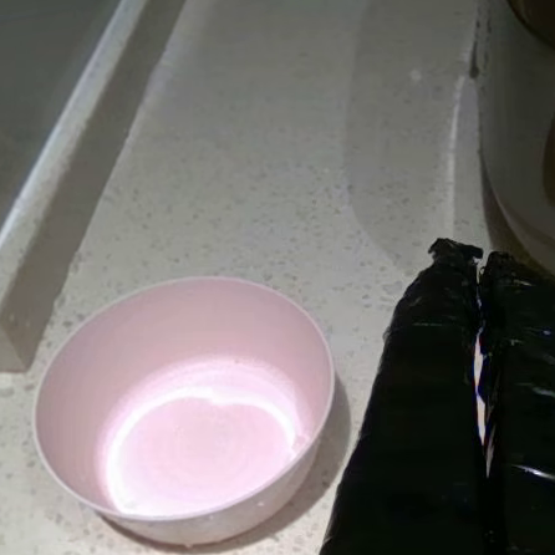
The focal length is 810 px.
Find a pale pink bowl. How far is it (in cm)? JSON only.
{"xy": [189, 381], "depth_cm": 37.1}
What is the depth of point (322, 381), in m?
0.34
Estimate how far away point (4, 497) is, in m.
0.34
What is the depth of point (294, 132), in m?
0.49
